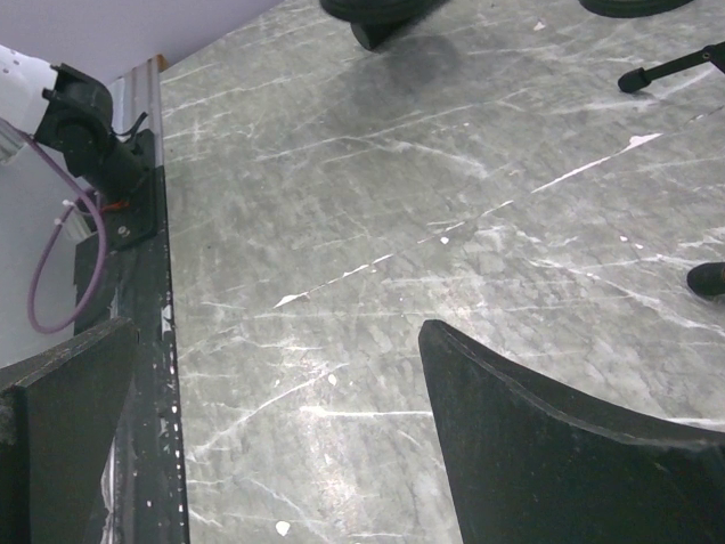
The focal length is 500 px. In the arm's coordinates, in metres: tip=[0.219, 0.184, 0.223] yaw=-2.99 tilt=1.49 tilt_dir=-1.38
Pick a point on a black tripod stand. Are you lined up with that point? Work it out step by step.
Black tripod stand: pixel (716, 54)
Going straight down, the gripper lands at: (423, 480)
Offset right in the image: about 0.243 m
Offset up in the image: about 0.241 m
Image right, in the arm's axes = (cos(yaw), sin(yaw)) = (cos(-2.99), sin(-2.99)) = (-0.989, -0.151)
Image up, in the arm's axes = (-sin(yaw), cos(yaw)) = (0.151, -0.989)
Move = offset right * image right + offset up * image up = 0.243 * (-0.989, -0.151) + 0.241 * (0.151, -0.989) = (-0.204, -0.275) m
Goal = tip + move = (0.219, 0.184) + (-0.204, -0.275) = (0.015, -0.091) m
Distance to move = sqrt((-0.204)^2 + (-0.275)^2) = 0.342 m
Lined up (within 0.02 m)? 0.342 >= 0.02, so no
